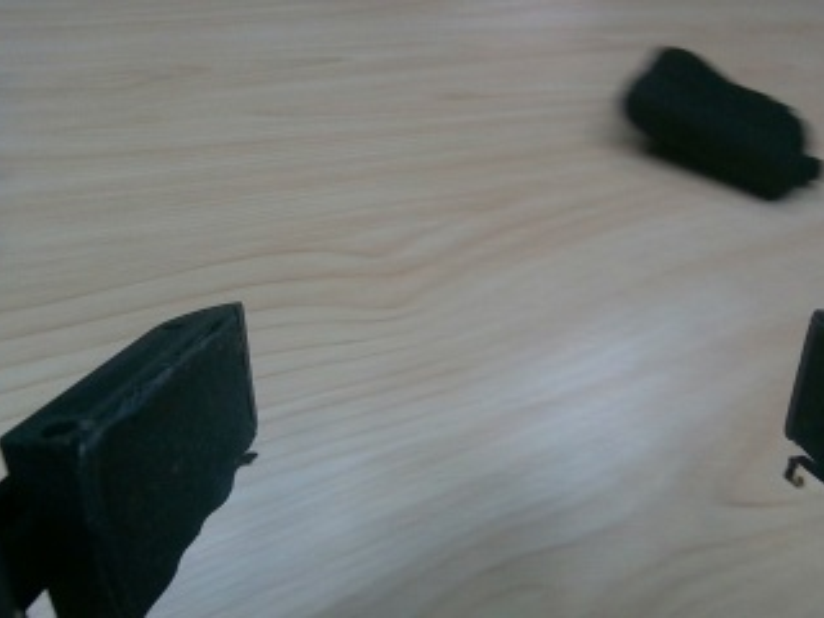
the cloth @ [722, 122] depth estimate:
24.5 centimetres
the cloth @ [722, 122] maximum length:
9.3 centimetres
